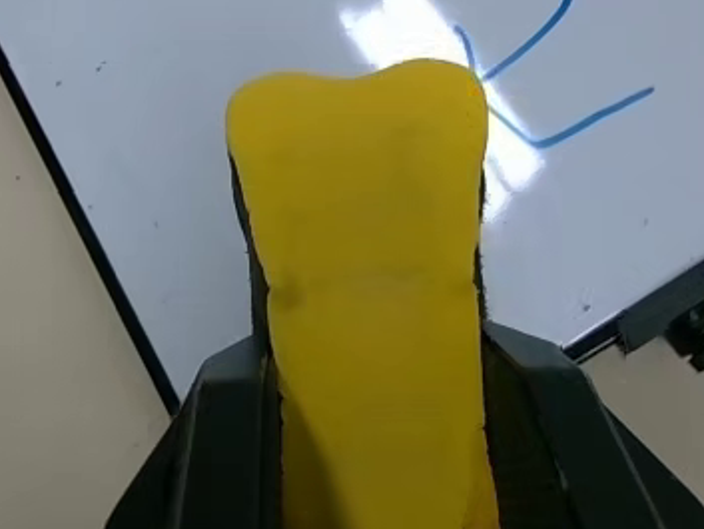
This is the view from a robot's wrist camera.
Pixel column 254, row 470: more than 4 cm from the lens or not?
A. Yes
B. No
A

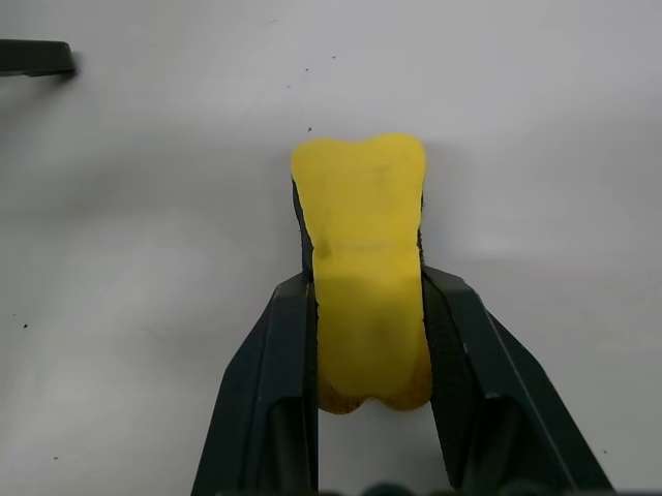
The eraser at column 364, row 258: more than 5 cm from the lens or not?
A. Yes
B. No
A

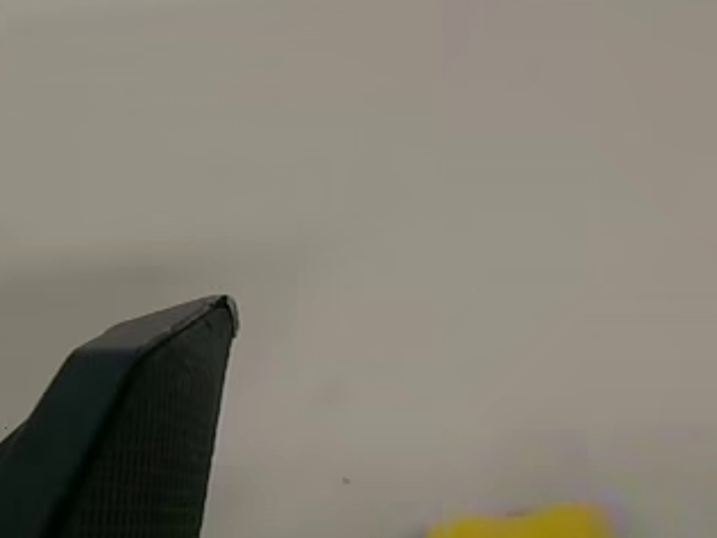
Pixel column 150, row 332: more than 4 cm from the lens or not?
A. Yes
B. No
A

